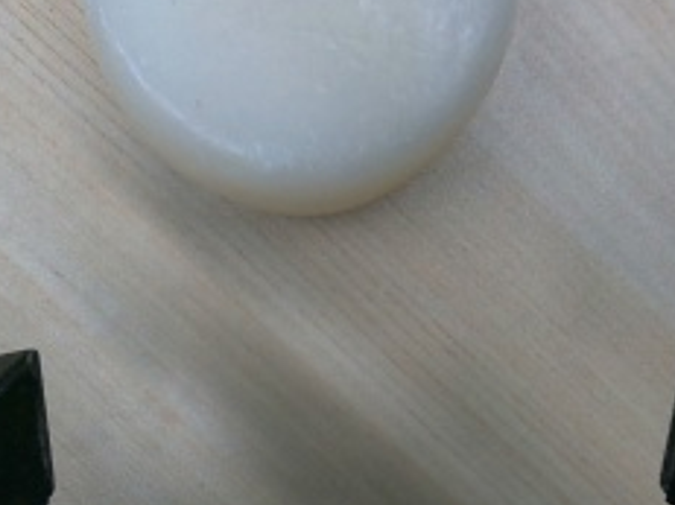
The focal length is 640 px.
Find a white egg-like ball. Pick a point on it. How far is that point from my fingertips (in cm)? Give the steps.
Where the fingertips would meet: pixel (350, 369), depth ≈ 11.2 cm
White egg-like ball: pixel (299, 89), depth ≈ 8.8 cm
Ahead = object depth - fingertip depth = 8.8 - 11.2 = -2.4 cm
Right of the fingertips ≈ -0.9 cm
Down from the fingertips ≈ -4.0 cm
Distance = √(ahead² + right² + down²) = √((-2.4)² + (-0.9)² + (-4.0)²) = 4.8 cm
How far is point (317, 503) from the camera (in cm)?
13.8
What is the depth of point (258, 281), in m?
0.131
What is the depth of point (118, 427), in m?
0.136
